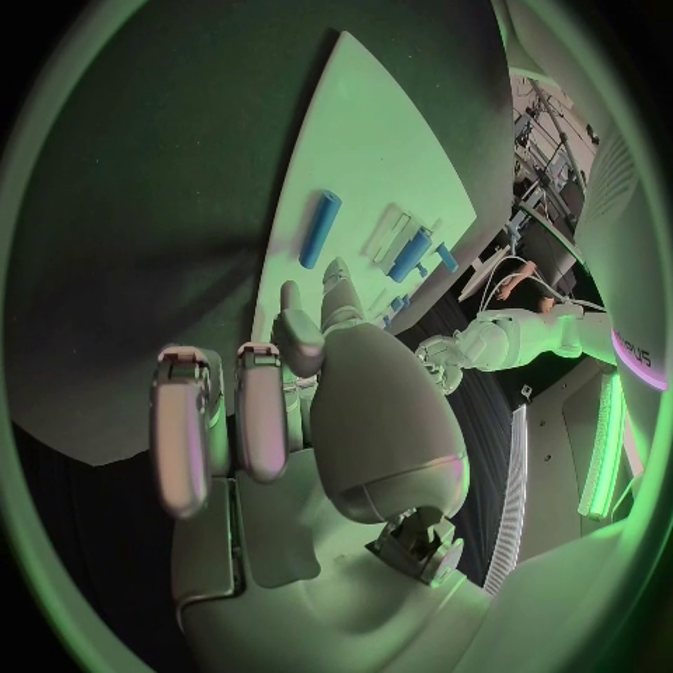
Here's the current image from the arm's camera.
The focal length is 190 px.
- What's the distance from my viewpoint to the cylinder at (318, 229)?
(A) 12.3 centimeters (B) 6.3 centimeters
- (A)
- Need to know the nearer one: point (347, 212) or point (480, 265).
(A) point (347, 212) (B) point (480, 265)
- (A)
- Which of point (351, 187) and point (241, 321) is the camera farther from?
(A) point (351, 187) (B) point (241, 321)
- (B)
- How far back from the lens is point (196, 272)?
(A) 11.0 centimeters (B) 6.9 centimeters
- (A)
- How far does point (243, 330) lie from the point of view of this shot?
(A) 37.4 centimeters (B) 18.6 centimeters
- (B)
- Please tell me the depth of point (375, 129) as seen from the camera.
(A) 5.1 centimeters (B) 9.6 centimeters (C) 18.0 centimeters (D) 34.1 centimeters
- (B)
